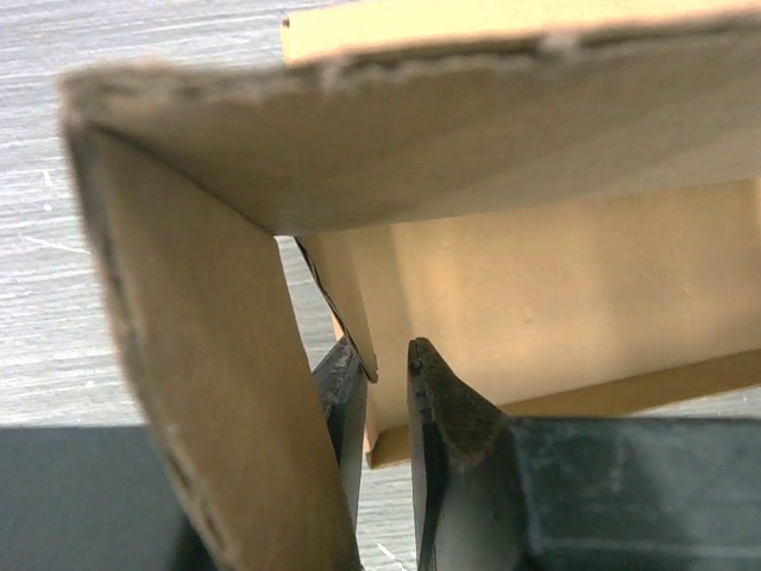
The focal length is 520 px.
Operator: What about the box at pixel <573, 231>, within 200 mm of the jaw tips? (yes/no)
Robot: yes
